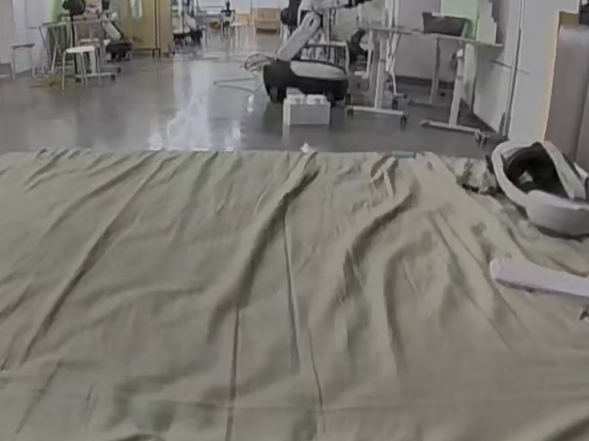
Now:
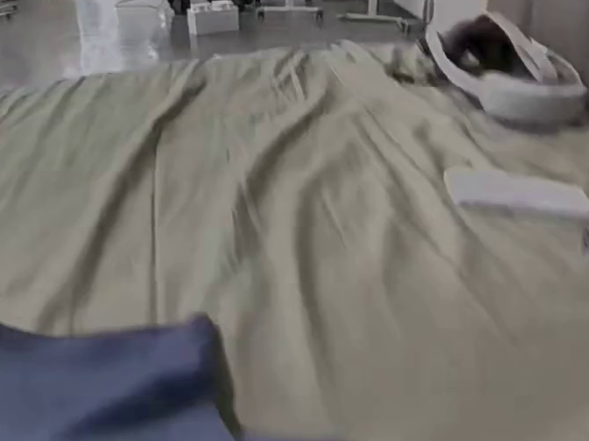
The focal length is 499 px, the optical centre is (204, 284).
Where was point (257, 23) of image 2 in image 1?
[346, 120]
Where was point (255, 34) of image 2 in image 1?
[344, 131]
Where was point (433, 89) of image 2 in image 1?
[491, 199]
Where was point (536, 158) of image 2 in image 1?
[561, 257]
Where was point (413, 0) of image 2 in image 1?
[491, 113]
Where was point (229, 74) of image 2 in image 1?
[335, 168]
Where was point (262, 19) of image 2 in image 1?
[350, 117]
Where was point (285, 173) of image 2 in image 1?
[378, 246]
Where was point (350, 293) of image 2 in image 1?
[418, 323]
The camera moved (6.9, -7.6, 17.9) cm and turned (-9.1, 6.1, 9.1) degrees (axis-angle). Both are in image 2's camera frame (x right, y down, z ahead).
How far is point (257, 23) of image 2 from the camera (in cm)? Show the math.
In image 1: (346, 120)
Lens distortion: too large to triangulate
Estimated depth ~ 325.5 cm
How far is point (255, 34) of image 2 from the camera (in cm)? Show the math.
In image 1: (344, 131)
Lens distortion: too large to triangulate
Estimated depth ~ 298.5 cm
